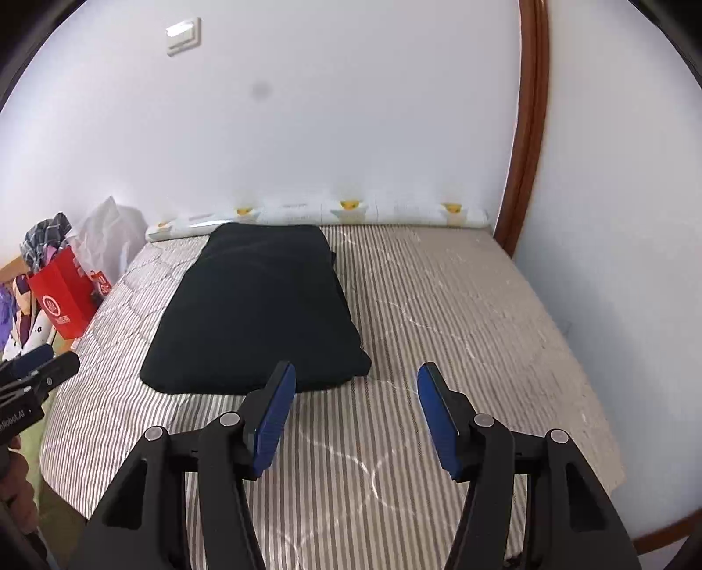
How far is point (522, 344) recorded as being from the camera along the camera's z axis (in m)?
0.341

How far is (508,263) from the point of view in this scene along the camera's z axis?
0.499 metres

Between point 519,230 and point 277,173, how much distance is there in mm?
609

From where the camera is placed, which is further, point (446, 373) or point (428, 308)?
point (428, 308)

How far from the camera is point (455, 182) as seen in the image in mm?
575

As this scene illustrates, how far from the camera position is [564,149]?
374 mm

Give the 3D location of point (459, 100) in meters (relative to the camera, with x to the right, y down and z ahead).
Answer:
(0.226, -0.435, 0.446)

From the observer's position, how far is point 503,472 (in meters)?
0.052

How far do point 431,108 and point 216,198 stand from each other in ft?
1.741

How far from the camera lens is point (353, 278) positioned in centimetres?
44.6

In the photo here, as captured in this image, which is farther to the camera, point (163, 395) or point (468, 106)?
point (468, 106)

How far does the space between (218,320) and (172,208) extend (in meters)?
0.455

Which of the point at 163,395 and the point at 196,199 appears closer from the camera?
the point at 163,395

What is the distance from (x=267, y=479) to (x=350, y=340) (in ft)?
0.587

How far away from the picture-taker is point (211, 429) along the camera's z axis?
0.067 metres

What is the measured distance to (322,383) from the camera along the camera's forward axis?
0.286m

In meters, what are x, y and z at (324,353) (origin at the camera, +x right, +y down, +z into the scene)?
(-0.035, 0.061, 0.296)
